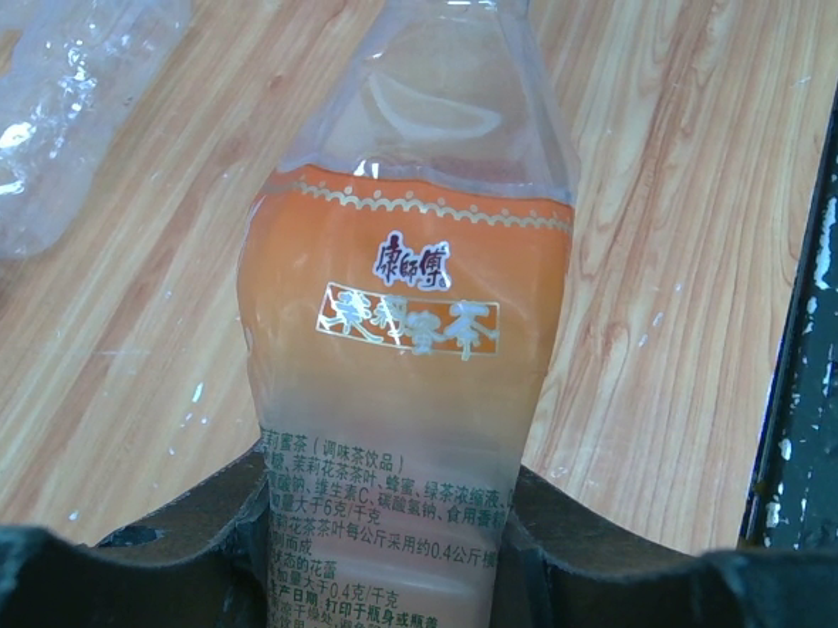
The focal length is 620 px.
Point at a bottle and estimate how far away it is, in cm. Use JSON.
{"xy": [402, 269], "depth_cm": 7.8}
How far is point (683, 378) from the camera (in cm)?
22.6
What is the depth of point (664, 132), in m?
0.271
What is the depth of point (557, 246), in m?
0.081
